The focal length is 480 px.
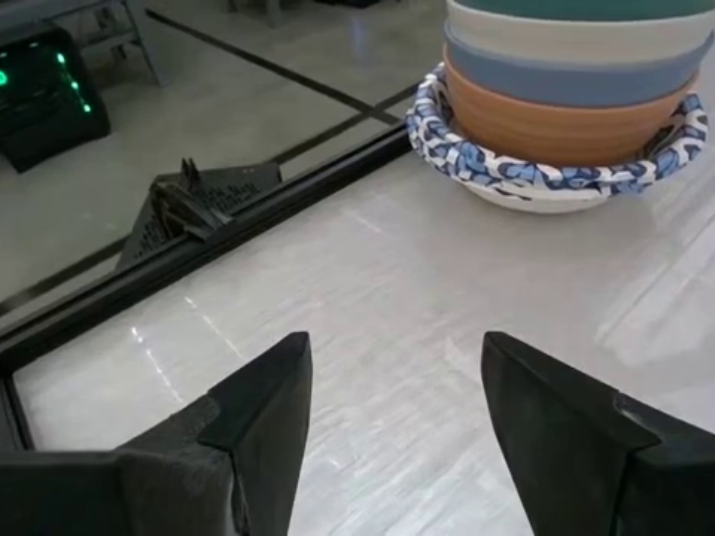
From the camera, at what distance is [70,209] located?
61.53 inches

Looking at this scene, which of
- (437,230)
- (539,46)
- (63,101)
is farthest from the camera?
(63,101)

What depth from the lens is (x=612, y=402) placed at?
2.79 inches

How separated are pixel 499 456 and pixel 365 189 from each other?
234 mm

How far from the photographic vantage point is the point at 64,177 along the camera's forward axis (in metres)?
1.715

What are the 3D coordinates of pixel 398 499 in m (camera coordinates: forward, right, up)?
(0.218, 0.019, -0.105)

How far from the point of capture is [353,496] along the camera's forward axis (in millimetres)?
221

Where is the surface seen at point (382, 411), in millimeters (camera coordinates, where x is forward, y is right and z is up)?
(253, 13, -75)

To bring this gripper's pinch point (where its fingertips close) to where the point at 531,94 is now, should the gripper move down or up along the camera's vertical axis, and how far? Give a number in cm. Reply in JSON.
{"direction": "up", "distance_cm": 11.1}

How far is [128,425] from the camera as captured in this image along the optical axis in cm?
26.0

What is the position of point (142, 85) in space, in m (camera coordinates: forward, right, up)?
(2.277, -1.028, 0.872)

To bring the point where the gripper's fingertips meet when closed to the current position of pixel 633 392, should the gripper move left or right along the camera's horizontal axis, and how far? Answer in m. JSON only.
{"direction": "right", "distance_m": 0.133}

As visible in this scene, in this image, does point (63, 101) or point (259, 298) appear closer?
point (259, 298)

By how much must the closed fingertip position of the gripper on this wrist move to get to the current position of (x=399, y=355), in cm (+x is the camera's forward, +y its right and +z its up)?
(16.8, 1.6, -3.1)

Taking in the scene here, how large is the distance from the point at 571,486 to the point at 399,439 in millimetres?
178

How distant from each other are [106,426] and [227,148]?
1600 millimetres

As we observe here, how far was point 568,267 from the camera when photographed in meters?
0.315

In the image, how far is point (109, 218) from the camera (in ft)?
4.930

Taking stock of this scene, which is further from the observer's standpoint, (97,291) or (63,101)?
(63,101)

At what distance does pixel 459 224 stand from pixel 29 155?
6.367 ft

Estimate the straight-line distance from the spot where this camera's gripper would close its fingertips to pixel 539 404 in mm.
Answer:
37

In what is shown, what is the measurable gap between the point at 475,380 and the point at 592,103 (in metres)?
0.158

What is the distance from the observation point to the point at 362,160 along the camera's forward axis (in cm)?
38.9

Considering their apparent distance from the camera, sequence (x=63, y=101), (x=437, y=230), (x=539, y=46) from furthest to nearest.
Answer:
(x=63, y=101)
(x=437, y=230)
(x=539, y=46)

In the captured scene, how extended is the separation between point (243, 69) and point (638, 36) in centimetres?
233.0

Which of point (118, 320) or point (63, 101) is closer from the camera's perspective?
point (118, 320)

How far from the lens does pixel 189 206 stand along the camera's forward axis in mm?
339
